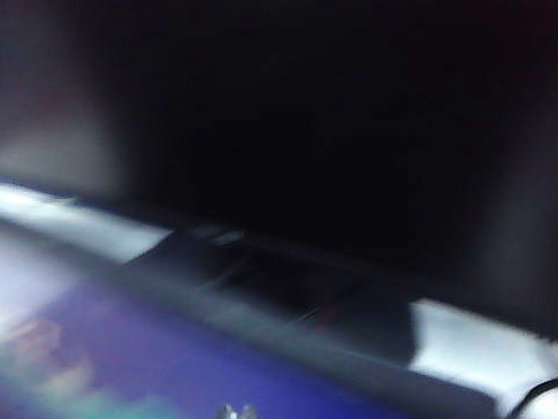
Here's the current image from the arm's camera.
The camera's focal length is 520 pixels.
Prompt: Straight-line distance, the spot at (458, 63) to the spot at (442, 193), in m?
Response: 0.065 m

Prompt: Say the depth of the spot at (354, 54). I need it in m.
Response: 0.223 m

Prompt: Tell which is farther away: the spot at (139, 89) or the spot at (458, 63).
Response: the spot at (139, 89)

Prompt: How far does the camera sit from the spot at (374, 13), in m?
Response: 0.210 m

